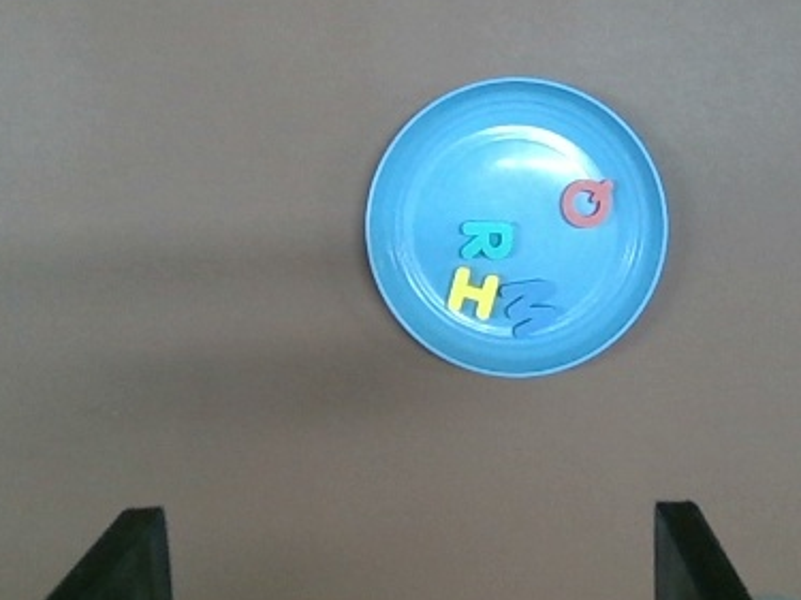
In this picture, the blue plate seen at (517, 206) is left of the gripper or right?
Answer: right
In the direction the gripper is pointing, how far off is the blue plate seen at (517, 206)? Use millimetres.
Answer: 399 mm
